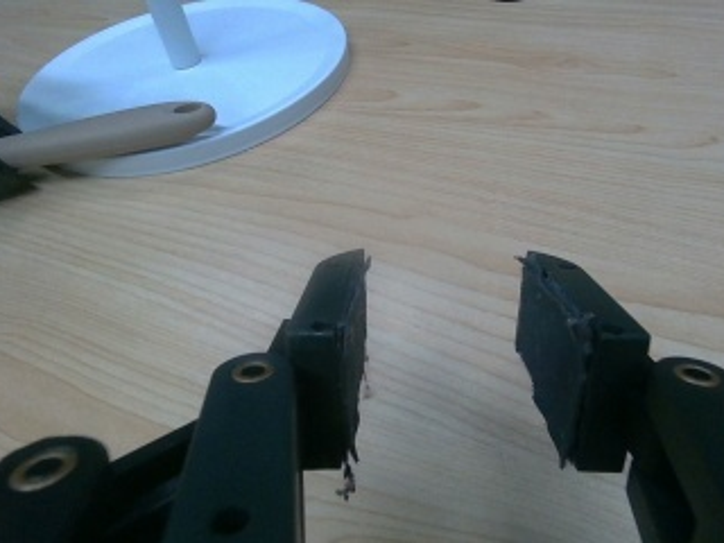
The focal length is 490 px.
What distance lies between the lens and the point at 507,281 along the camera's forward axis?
184 millimetres

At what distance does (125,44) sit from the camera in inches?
14.12

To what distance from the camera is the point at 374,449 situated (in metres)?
0.150

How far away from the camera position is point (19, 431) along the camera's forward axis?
6.84 inches

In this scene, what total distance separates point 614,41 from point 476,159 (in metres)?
0.144

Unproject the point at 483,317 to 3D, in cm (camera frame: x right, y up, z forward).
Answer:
(4.4, -1.7, 17.5)

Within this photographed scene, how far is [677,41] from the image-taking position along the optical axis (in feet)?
0.927

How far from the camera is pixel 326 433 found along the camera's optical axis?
0.080 meters

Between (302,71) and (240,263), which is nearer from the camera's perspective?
(240,263)

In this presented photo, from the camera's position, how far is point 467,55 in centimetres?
30.3

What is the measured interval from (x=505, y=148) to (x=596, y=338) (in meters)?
0.183

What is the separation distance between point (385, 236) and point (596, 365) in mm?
142

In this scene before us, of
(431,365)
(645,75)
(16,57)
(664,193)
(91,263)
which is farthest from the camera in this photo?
(16,57)

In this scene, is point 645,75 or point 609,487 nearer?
point 609,487

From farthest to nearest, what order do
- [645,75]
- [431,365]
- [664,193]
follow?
[645,75]
[664,193]
[431,365]

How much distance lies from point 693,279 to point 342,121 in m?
0.187

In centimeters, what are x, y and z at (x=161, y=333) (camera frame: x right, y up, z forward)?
(-7.6, -2.4, 19.2)

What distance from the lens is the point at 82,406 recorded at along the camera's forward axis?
0.177 m

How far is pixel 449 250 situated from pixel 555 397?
118 millimetres

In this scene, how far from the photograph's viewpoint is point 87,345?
0.194m

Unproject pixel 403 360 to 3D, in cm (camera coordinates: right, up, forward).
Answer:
(1.5, -3.1, 16.9)

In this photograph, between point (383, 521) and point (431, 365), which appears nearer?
point (383, 521)

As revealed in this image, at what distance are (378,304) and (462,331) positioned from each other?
1.31 inches
